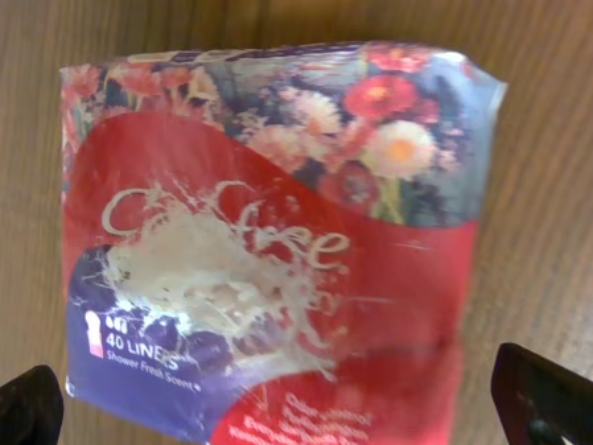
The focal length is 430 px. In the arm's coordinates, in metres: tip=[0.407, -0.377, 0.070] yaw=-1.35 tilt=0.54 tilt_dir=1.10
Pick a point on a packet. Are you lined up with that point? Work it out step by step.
Packet: at (275, 169)
Going straight down, the gripper lands at: (352, 306)
Gap right in the picture ≈ -0.005 m
Gap up in the picture ≈ 0.050 m
Picture right, in the arm's axes = (cos(yaw), sin(yaw)) = (cos(-1.35), sin(-1.35)) = (0.219, -0.976)
Picture up, in the arm's axes = (-sin(yaw), cos(yaw)) = (0.976, 0.219)
Move = gap right · picture right + gap up · picture up = -0.005 · (0.219, -0.976) + 0.050 · (0.976, 0.219) = (0.048, 0.016) m
Goal = tip + move = (0.407, -0.377) + (0.048, 0.016) = (0.455, -0.361) m
Length of the move = √(0.048² + 0.016²) = 0.051 m
Lined up (within 0.02 m)? 0.051 ≥ 0.02, so no
